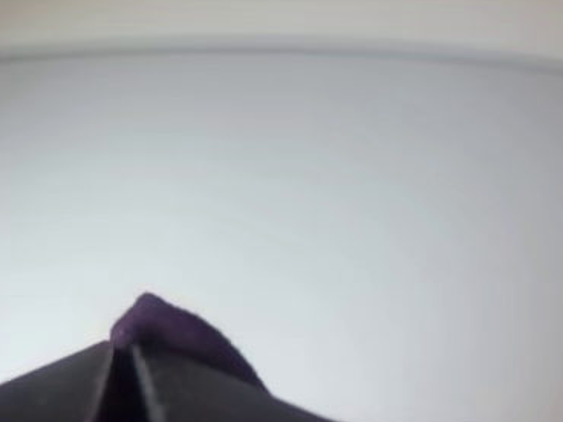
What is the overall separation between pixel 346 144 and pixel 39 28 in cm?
56.3

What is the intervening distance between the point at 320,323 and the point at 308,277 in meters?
0.06

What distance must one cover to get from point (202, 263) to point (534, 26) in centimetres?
75.8

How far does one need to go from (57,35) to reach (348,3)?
19.97 inches

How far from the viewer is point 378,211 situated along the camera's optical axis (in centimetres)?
75.2

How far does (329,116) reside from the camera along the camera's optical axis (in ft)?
2.61

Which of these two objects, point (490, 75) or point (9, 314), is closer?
point (9, 314)

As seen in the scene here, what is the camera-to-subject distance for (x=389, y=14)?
33.89 inches

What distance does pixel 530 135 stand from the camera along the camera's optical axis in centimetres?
81.6

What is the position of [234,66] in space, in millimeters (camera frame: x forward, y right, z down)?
(817, -67, -229)

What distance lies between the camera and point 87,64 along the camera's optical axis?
2.643 feet

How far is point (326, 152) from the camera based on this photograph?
2.548ft

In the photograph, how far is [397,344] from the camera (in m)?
0.69

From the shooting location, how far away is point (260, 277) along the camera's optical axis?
710 millimetres

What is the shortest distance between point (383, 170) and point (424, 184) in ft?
0.22

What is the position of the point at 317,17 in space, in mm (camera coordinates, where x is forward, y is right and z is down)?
(847, 74, -319)

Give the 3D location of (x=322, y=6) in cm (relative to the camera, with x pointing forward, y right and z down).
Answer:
(85.6, 8.4, -34.2)

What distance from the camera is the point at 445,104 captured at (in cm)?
82.0

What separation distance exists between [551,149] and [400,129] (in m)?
0.28
